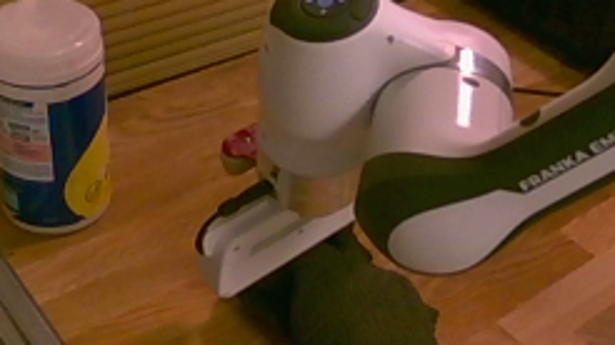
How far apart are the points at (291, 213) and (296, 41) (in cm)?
17.4
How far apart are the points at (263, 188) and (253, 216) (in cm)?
2.2
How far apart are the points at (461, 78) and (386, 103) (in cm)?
5.3
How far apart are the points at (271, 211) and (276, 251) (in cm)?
4.8
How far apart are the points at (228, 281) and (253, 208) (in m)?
0.063
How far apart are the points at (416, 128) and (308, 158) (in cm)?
10.6
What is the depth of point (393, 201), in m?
0.603
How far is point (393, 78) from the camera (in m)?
0.669
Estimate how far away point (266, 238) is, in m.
0.763
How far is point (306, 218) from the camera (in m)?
0.782
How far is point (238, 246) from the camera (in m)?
0.739
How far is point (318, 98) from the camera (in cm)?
65.3
